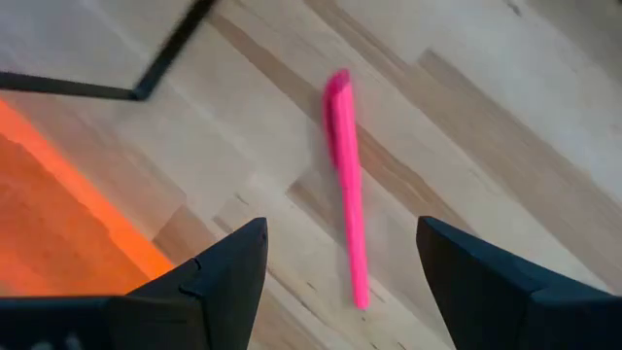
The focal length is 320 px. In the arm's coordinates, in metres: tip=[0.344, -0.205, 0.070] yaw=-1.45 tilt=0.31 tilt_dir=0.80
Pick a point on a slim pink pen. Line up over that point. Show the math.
Slim pink pen: pixel (347, 185)
Where the gripper would land: (360, 193)
Offset right in the image ≈ -0.007 m
Offset up in the image ≈ 0.005 m
Image right, in the arm's axes = (cos(yaw), sin(yaw)) = (cos(-1.45), sin(-1.45)) = (0.121, -0.993)
Image up, in the arm's axes = (-sin(yaw), cos(yaw)) = (0.993, 0.121)
Move = offset right · image right + offset up · image up = -0.007 · (0.121, -0.993) + 0.005 · (0.993, 0.121) = (0.004, 0.008) m
Target = tip + move = (0.344, -0.205) + (0.004, 0.008) = (0.348, -0.197) m
Length of the move = √(0.004² + 0.008²) = 0.009 m
Lined up to begin with (within 0.02 m)? 0.009 < 0.02, so yes
